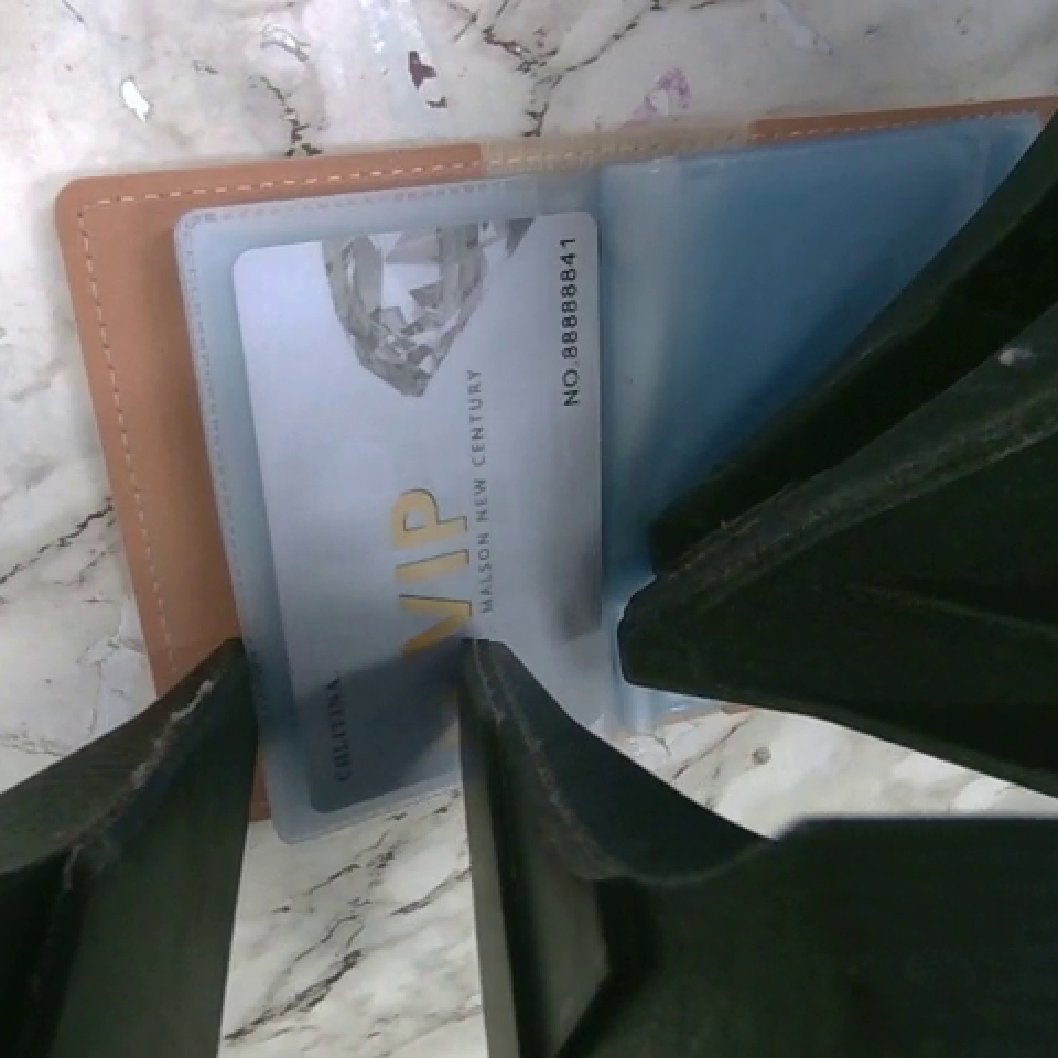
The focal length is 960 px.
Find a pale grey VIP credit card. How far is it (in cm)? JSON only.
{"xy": [417, 331], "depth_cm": 13.4}
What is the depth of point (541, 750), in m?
0.097
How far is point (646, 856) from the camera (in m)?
0.069
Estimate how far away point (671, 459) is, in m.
0.153
